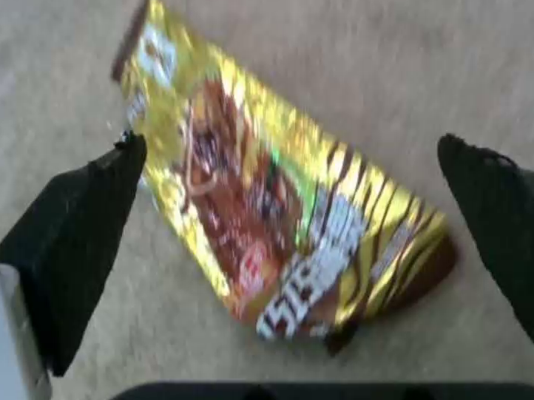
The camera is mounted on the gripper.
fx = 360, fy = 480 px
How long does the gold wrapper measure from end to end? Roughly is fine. 169 millimetres
